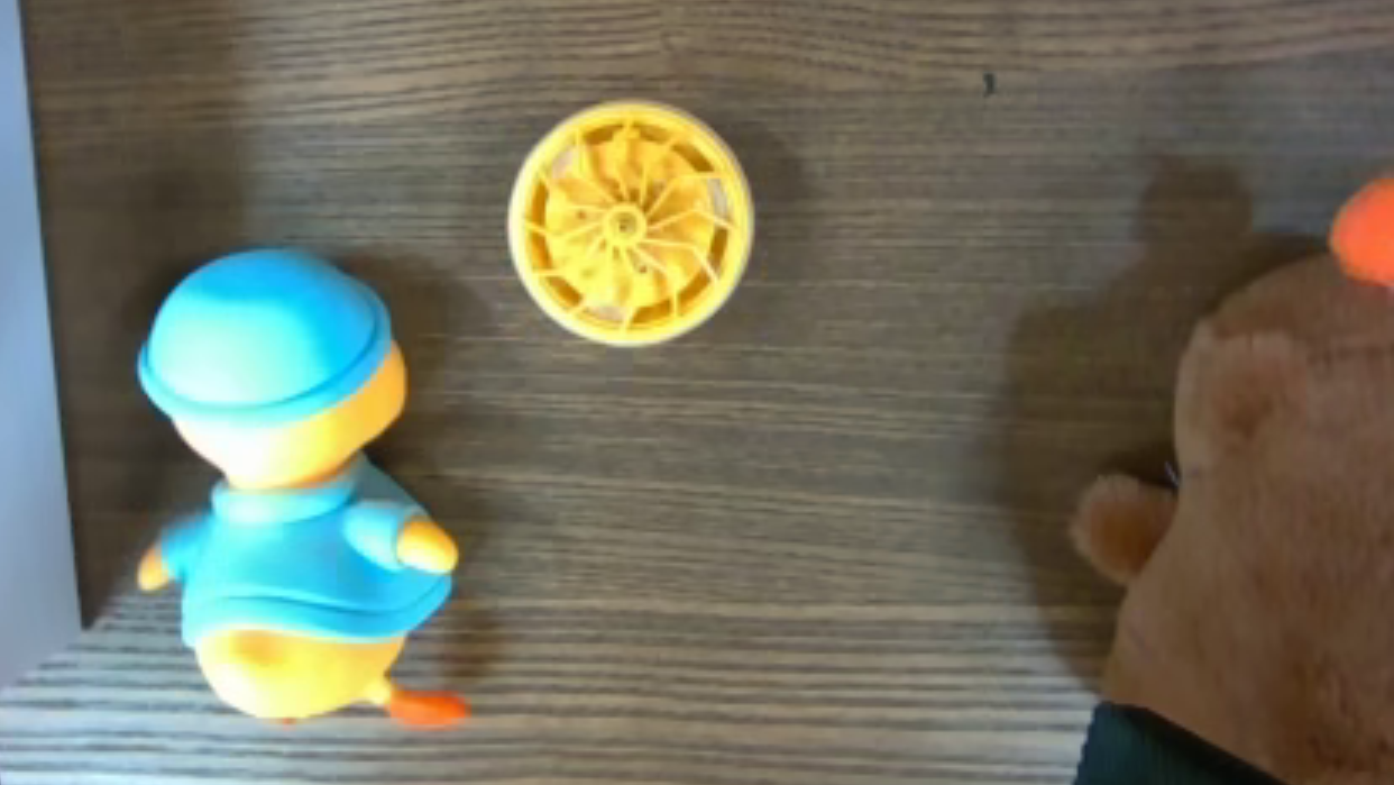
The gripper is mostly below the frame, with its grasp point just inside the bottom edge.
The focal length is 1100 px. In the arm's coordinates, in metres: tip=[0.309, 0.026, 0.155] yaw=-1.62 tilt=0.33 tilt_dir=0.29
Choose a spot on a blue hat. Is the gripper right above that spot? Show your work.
Blue hat: at (264, 348)
Where the gripper would land: (626, 416)
Offset right in the picture ≈ -0.071 m
Offset up in the picture ≈ 0.021 m
Picture right, in the arm's axes = (cos(yaw), sin(yaw)) = (cos(-1.62), sin(-1.62)) = (-0.049, -0.999)
Picture up, in the arm's axes = (-sin(yaw), cos(yaw)) = (0.999, -0.049)
Move = offset right × picture right + offset up × picture up = -0.071 × (-0.049, -0.999) + 0.021 × (0.999, -0.049) = (0.024, 0.070) m
Goal = tip + move = (0.309, 0.026) + (0.024, 0.070) = (0.333, 0.096) m
Distance to move = √(0.024² + 0.070²) = 0.074 m
Lined up (within 0.02 m)? 0.074 ≥ 0.02, so no
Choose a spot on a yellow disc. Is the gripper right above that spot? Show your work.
Yellow disc: at (631, 207)
Where the gripper would land: (626, 416)
Offset right in the picture ≈ 0.002 m
Offset up in the picture ≈ 0.049 m
Picture right, in the arm's axes = (cos(yaw), sin(yaw)) = (cos(-1.62), sin(-1.62)) = (-0.049, -0.999)
Picture up, in the arm's axes = (-sin(yaw), cos(yaw)) = (0.999, -0.049)
Move = offset right × picture right + offset up × picture up = 0.002 × (-0.049, -0.999) + 0.049 × (0.999, -0.049) = (0.049, -0.004) m
Goal = tip + move = (0.309, 0.026) + (0.049, -0.004) = (0.358, 0.022) m
Distance to move = √(0.049² + (-0.004)²) = 0.049 m
Lined up (within 0.02 m)? 0.049 ≥ 0.02, so no
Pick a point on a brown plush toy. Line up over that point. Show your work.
Brown plush toy: at (1372, 635)
Where the gripper would land: (626, 416)
Offset right in the picture ≈ 0.124 m
Offset up in the picture ≈ -0.020 m
Picture right, in the arm's axes = (cos(yaw), sin(yaw)) = (cos(-1.62), sin(-1.62)) = (-0.049, -0.999)
Picture up, in the arm's axes = (-sin(yaw), cos(yaw)) = (0.999, -0.049)
Move = offset right × picture right + offset up × picture up = 0.124 × (-0.049, -0.999) + (-0.020) × (0.999, -0.049) = (-0.026, -0.123) m
Goal = tip + move = (0.309, 0.026) + (-0.026, -0.123) = (0.283, -0.097) m
Distance to move = √((-0.026)² + (-0.123)²) = 0.126 m
Lined up before moving (within 0.02 m)? 0.126 ≥ 0.02, so no
